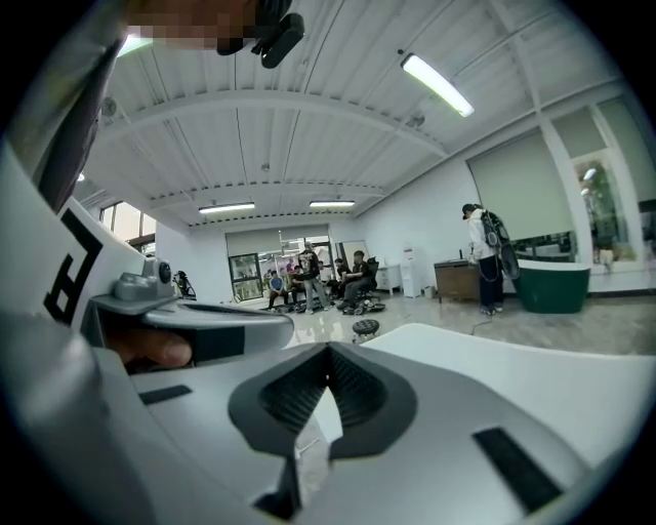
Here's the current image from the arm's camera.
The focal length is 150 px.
the spot at [397, 157] camera range: 2.58m
farther from viewpoint the spot at [349, 285] vs the spot at [331, 236]: the spot at [331, 236]
the spot at [462, 315] z distance from camera: 1.79m
nearest to cam (the spot at [384, 154]|the spot at [297, 197]): the spot at [384, 154]
the spot at [231, 168] z-depth: 2.14m
